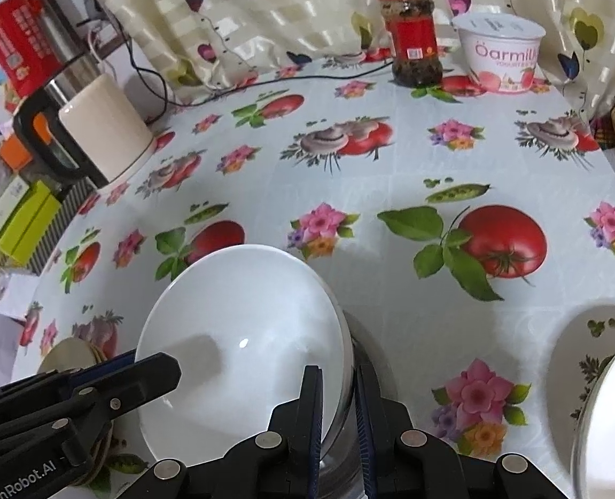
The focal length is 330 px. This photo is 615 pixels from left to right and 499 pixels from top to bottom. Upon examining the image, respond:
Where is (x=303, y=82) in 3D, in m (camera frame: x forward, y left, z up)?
(0.473, 0.010, 0.264)

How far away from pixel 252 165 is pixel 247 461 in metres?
0.331

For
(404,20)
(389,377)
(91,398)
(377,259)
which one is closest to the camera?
(91,398)

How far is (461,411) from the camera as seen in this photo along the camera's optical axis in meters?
0.152

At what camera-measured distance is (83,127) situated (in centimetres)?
40.3

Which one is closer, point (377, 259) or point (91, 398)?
point (91, 398)

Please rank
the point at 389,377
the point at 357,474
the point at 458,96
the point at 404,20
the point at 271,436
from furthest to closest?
the point at 458,96 > the point at 404,20 > the point at 389,377 > the point at 357,474 > the point at 271,436

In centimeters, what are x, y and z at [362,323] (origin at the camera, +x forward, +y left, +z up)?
(20.6, -3.5, -4.7)

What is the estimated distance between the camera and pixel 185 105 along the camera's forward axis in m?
0.602

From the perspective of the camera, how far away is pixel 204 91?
22.81 inches

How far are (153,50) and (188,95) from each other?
13.5cm

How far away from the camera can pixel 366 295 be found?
0.218 metres

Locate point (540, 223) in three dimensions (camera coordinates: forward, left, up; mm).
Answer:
(202, -174, 25)

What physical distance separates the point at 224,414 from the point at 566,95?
0.610 meters

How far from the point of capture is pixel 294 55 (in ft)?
1.646

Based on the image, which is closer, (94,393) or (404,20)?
(94,393)

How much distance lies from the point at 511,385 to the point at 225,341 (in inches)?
6.56

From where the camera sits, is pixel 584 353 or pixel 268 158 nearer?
pixel 584 353

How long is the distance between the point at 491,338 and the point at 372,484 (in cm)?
14.5

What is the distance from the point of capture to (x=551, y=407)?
0.132 meters

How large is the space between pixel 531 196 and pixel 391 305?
5.93 inches

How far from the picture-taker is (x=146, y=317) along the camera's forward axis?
28.0 centimetres

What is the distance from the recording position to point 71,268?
40.1cm
